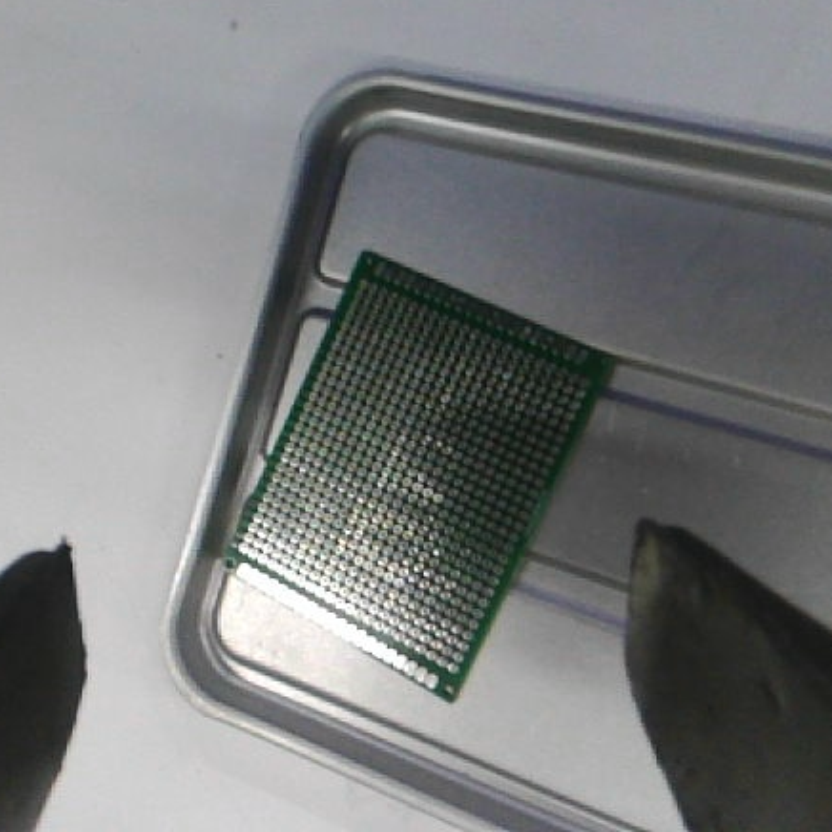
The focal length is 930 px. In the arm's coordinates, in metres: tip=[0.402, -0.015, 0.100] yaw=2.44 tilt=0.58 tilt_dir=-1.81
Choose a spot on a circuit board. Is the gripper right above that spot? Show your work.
Circuit board: at (394, 508)
Spot straight below the gripper: (458, 561)
Error right in the image ≈ -0.013 m
Error up in the image ≈ 0.011 m
Image right, in the arm's axes = (cos(yaw), sin(yaw)) = (cos(2.44), sin(2.44)) = (-0.764, 0.645)
Image up, in the arm's axes = (-sin(yaw), cos(yaw)) = (-0.645, -0.764)
Move = error right · image right + error up · image up = -0.013 · (-0.764, 0.645) + 0.011 · (-0.645, -0.764) = (0.003, -0.017) m
New position = tip + move = (0.402, -0.015) + (0.003, -0.017) = (0.405, -0.032) m
Length of the move = √(0.003² + (-0.017)²) = 0.017 m
Lined up (within 0.02 m)? 0.017 < 0.02, so yes
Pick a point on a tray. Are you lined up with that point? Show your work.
Tray: at (764, 277)
Spot straight below the gripper: (458, 561)
Error right in the image ≈ 0.061 m
Error up in the image ≈ 0.052 m
Image right, in the arm's axes = (cos(yaw), sin(yaw)) = (cos(2.44), sin(2.44)) = (-0.764, 0.645)
Image up, in the arm's axes = (-sin(yaw), cos(yaw)) = (-0.645, -0.764)
Move = error right · image right + error up · image up = 0.061 · (-0.764, 0.645) + 0.052 · (-0.645, -0.764) = (-0.080, 0.000) m
New position = tip + move = (0.402, -0.015) + (-0.080, 0.000) = (0.322, -0.015) m
Length of the move = √((-0.080)² + 0.000²) = 0.080 m
Lined up (within 0.02 m)? 0.080 ≥ 0.02, so no
